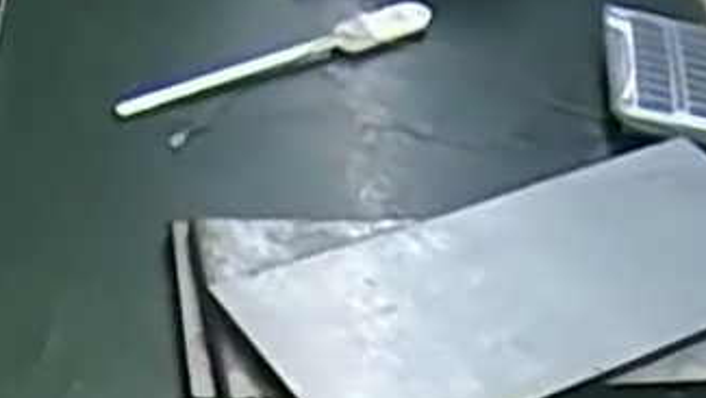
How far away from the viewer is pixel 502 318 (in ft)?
1.51

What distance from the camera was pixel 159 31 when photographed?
0.58 m

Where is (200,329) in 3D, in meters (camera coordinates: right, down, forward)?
(-0.046, 0.039, 0.447)

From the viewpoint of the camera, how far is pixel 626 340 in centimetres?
46.2

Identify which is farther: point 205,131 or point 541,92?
point 541,92

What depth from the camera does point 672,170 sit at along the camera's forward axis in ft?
1.75

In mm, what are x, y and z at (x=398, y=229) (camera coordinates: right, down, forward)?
(15, 10, 489)

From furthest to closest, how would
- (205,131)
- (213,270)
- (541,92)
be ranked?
(541,92)
(205,131)
(213,270)

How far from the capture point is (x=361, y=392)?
421 millimetres

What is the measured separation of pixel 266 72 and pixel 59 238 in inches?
4.93

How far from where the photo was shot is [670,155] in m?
0.54

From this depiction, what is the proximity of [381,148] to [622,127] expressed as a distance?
3.73 inches

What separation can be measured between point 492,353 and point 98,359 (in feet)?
0.39

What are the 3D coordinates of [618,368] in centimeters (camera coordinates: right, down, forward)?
(8.0, 5.1, 45.5)

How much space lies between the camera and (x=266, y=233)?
0.48 m

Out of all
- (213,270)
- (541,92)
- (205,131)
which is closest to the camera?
(213,270)

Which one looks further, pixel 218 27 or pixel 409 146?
pixel 218 27

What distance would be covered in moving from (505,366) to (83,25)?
247mm

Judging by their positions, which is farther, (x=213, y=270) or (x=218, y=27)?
(x=218, y=27)

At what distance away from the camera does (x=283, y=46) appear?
586 millimetres

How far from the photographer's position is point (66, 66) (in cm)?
56.2

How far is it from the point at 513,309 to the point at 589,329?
24 mm

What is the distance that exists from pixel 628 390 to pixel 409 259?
0.256 ft
